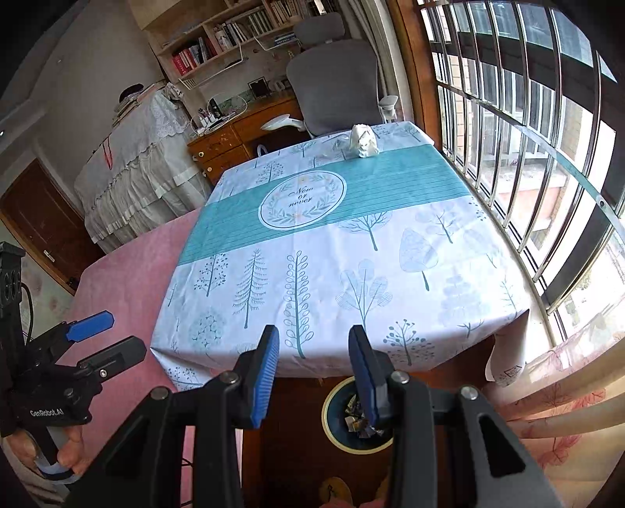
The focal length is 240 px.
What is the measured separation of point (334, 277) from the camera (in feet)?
1.155

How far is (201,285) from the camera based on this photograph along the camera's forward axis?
44.4 cm

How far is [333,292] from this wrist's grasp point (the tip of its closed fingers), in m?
0.210

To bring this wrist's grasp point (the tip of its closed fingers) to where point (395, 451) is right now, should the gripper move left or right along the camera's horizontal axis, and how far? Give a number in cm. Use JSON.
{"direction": "right", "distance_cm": 2.1}

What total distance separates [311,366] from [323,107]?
1.189 metres

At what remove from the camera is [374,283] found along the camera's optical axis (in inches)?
12.74

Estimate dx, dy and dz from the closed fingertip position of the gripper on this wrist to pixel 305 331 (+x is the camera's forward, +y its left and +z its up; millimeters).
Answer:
(185, 11, -48)

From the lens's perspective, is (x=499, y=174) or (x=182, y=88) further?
(x=182, y=88)

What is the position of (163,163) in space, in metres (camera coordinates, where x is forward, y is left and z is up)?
(1.228, 0.978, 0.689)

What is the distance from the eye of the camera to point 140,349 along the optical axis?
0.397ft

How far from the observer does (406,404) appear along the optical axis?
0.201 ft

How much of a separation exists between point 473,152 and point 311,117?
819 mm

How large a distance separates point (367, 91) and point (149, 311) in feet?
4.251

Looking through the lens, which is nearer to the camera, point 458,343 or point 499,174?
point 458,343

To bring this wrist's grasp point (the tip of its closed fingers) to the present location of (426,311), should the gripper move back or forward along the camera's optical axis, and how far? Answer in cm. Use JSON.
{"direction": "forward", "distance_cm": 14.5}

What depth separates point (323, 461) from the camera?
0.687 meters

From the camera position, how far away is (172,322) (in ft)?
1.342

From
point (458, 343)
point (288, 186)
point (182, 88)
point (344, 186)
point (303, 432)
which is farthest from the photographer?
point (182, 88)

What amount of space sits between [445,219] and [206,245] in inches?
19.78

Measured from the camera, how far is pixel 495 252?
27.9 cm

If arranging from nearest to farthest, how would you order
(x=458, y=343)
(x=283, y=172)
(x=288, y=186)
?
1. (x=458, y=343)
2. (x=288, y=186)
3. (x=283, y=172)

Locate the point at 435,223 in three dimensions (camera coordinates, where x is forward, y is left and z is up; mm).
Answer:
(349, -200, 75)

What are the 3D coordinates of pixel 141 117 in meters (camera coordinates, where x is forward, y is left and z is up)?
(1.093, 1.199, 1.062)

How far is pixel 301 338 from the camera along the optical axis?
311mm

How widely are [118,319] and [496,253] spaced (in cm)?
118.4

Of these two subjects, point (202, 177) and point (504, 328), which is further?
point (202, 177)

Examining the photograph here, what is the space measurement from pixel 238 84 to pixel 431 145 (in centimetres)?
155.8
